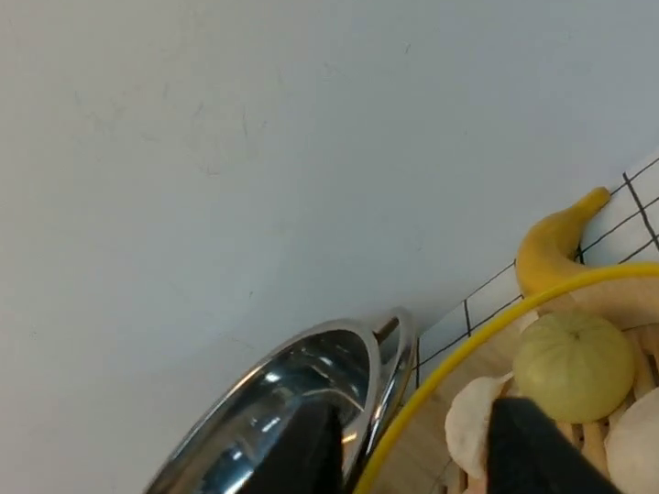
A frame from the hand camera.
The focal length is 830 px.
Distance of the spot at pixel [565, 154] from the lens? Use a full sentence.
The spot at pixel [565, 154] lies at roughly 56.7 centimetres from the camera.
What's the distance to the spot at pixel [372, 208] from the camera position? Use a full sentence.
The image puts the spot at pixel [372, 208] at a depth of 59.4 centimetres.
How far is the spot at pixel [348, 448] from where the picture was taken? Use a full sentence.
The camera is separated from the spot at pixel [348, 448] by 41.7 centimetres.
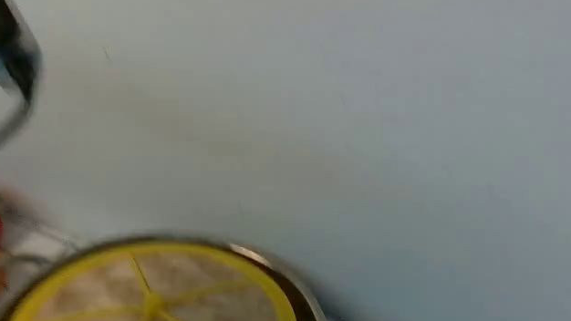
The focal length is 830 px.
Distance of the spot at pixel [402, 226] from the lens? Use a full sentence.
The spot at pixel [402, 226] lies at roughly 67.9 centimetres from the camera.
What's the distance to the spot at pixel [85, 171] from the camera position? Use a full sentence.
The image puts the spot at pixel [85, 171] at a depth of 79.1 centimetres.
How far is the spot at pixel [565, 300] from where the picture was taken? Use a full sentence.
The camera is separated from the spot at pixel [565, 300] by 66.0 centimetres.
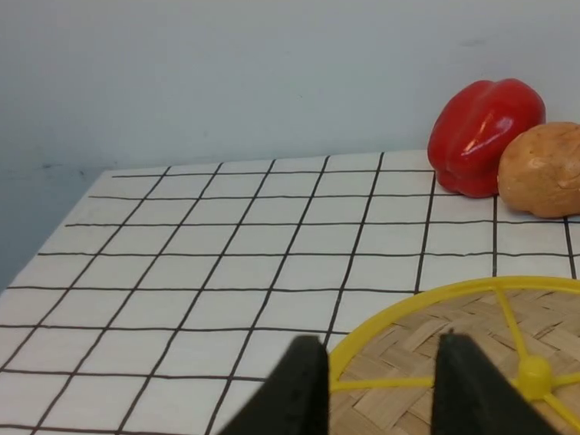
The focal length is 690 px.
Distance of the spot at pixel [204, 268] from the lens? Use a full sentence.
The spot at pixel [204, 268] lies at roughly 48.0 centimetres from the camera.
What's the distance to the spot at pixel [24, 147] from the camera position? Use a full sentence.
The image puts the spot at pixel [24, 147] at a depth of 65.1 centimetres.
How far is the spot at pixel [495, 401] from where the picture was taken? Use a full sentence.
The camera is separated from the spot at pixel [495, 401] by 8.9 centimetres.
